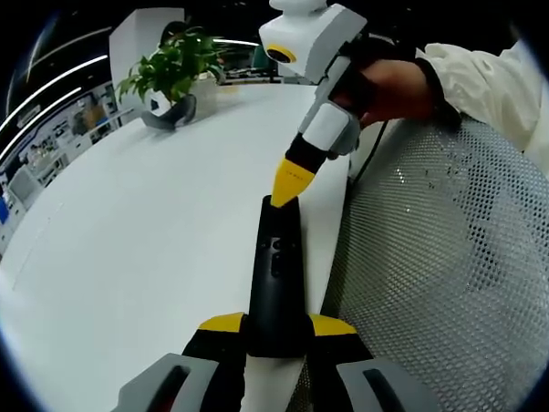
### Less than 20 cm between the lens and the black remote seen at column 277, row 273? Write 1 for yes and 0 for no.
1

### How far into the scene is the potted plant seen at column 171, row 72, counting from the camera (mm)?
Close to 402 mm.

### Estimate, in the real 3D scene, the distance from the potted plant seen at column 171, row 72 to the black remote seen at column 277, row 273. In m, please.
Somewhere around 0.601 m.

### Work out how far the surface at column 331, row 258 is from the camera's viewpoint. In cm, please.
Depth: 15.4 cm.

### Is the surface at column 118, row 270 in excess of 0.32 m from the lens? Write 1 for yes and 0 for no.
0

